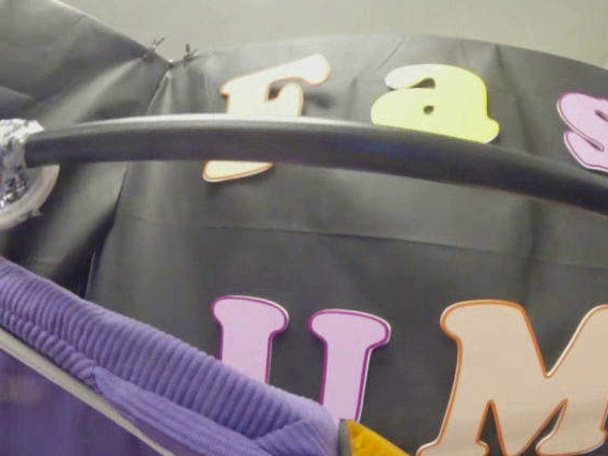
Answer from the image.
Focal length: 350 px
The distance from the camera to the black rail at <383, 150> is 10 cm.
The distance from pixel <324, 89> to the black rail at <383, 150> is 66 cm.
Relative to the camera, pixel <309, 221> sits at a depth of 55 cm.
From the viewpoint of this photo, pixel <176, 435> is 8 cm away.
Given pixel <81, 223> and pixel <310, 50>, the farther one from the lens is pixel <310, 50>.
